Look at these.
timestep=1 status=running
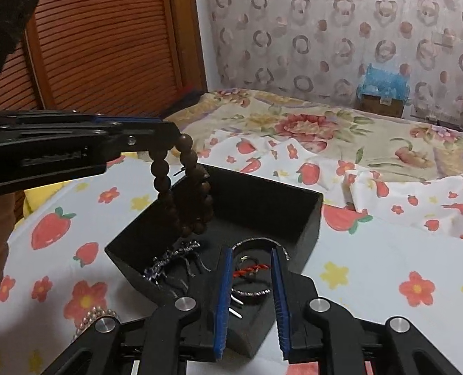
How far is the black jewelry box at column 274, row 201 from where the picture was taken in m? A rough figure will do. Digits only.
0.22
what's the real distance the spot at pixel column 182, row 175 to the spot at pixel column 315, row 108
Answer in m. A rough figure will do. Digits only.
1.04
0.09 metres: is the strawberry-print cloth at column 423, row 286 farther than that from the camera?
yes
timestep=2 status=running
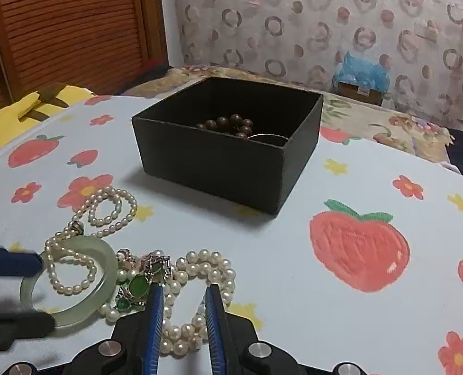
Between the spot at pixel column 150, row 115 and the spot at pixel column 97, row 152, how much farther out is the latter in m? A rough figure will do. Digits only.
0.06
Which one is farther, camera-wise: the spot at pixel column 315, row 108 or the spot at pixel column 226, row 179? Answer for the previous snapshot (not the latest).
spot at pixel column 315, row 108
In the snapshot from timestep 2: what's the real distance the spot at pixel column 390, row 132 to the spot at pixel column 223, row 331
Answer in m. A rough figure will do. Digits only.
1.16
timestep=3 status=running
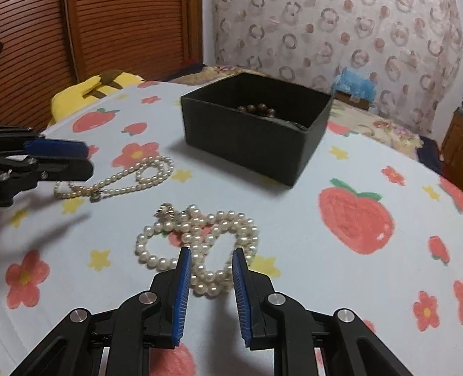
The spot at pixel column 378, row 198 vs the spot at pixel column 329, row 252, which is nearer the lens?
spot at pixel column 329, row 252
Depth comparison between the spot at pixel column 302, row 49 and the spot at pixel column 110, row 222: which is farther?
spot at pixel column 302, row 49
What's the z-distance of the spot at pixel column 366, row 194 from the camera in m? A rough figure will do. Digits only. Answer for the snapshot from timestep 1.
0.59
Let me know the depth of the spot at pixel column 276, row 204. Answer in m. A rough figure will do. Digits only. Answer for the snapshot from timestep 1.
0.23
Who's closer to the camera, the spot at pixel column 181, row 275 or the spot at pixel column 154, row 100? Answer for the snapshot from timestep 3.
spot at pixel column 181, row 275
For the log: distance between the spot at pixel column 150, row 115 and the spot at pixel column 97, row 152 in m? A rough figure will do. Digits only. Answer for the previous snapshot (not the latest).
0.10
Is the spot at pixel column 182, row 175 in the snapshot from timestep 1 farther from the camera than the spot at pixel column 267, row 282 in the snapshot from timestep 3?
yes
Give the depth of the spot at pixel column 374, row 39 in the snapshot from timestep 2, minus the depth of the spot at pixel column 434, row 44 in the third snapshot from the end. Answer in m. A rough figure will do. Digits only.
0.45
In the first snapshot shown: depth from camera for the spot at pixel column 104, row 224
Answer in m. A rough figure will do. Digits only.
0.30
